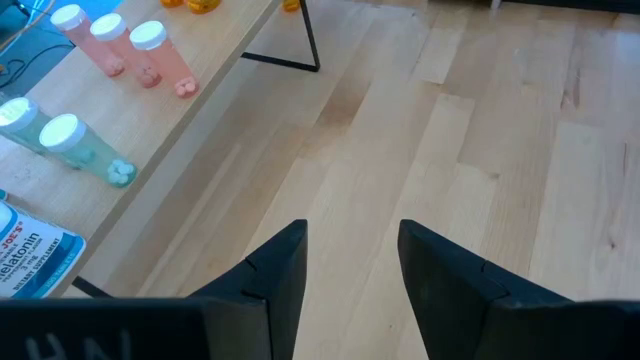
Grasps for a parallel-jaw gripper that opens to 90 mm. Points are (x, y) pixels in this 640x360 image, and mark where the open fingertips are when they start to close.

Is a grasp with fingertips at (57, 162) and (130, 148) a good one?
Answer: Yes

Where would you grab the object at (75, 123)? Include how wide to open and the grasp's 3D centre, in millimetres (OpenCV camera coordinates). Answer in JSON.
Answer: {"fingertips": [[47, 179], [137, 128]], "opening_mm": 71, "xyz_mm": [-168, -22, 234]}

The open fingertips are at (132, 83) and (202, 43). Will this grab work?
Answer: Yes

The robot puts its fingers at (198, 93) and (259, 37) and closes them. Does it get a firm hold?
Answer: No

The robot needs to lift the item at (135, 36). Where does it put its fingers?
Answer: [[142, 78], [193, 48]]

